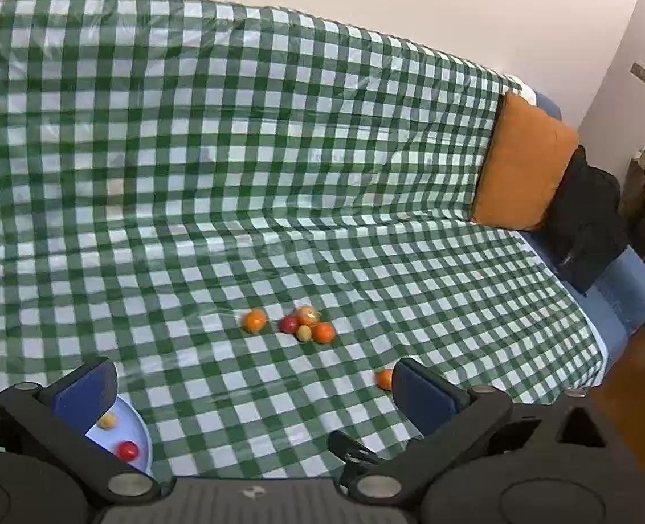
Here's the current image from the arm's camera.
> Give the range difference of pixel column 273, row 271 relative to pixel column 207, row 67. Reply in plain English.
Along the optical axis, pixel column 273, row 271 is offset behind pixel column 207, row 67 by 14.1 cm.
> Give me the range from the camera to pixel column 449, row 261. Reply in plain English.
From where the picture was taken, pixel column 449, row 261 is about 107.3 cm away.
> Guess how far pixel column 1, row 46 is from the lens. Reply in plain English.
By my estimate, pixel column 1, row 46 is 46.5 cm from the camera.
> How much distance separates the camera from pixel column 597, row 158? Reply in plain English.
Pixel column 597, row 158 lies at roughly 183.2 cm from the camera.
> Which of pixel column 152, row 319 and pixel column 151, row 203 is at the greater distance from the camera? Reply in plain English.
Of pixel column 152, row 319 and pixel column 151, row 203, the more remote from the camera is pixel column 151, row 203.
